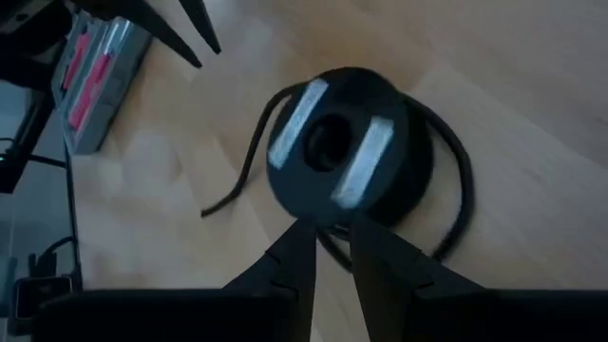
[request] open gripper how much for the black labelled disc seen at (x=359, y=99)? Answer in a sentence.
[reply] A gripper closing on the black labelled disc seen at (x=359, y=99) needs an opening of about 7.2 cm.
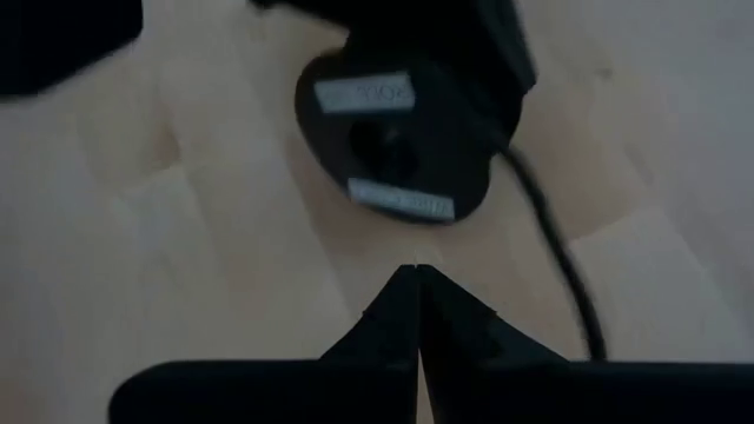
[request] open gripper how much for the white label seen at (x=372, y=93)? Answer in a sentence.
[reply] A gripper closing on the white label seen at (x=372, y=93) needs an opening of about 1.0 cm.
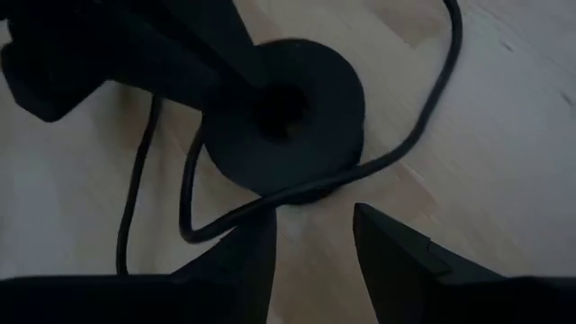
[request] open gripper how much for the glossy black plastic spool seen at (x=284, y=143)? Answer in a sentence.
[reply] A gripper closing on the glossy black plastic spool seen at (x=284, y=143) needs an opening of about 7.0 cm.
